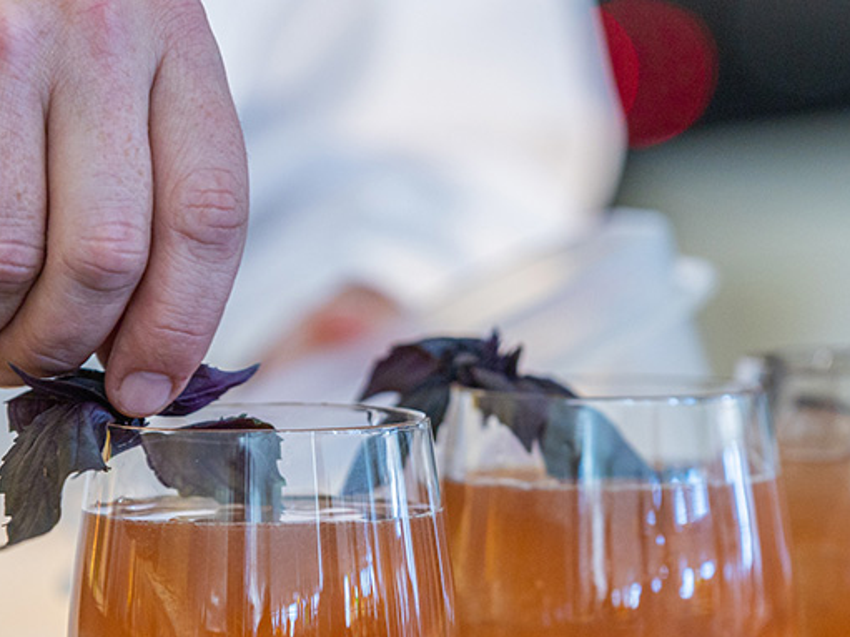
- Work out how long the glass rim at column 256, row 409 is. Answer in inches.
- about 2.8in
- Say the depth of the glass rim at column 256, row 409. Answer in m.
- about 0.590m
